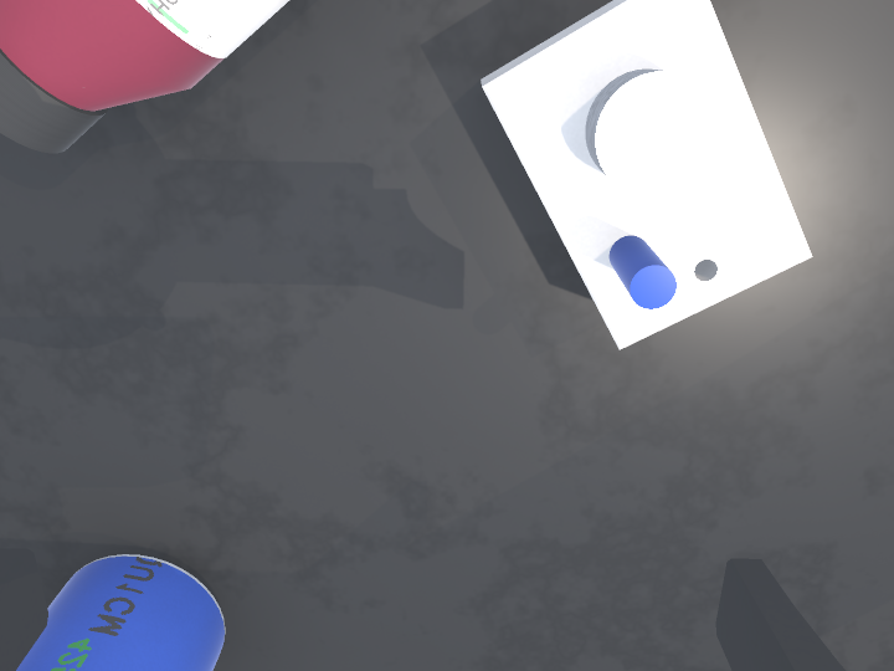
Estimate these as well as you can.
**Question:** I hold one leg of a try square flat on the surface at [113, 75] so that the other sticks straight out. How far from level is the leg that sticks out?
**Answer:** 38 deg

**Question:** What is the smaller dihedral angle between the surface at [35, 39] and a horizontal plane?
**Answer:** 27 deg

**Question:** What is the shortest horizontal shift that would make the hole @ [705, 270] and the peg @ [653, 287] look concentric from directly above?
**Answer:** 1.7 cm

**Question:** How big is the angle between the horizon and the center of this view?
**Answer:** 68 deg

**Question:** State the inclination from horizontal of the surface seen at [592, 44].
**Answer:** 0 deg

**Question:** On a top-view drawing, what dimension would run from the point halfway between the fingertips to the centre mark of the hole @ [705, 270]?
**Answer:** 6.8 cm

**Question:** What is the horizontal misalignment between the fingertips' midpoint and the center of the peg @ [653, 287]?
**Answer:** 5.5 cm

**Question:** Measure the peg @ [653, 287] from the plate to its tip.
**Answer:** 2.2 cm

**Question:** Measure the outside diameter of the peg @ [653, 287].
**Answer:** 0.8 cm

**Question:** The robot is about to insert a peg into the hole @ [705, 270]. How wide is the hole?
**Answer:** 0.5 cm

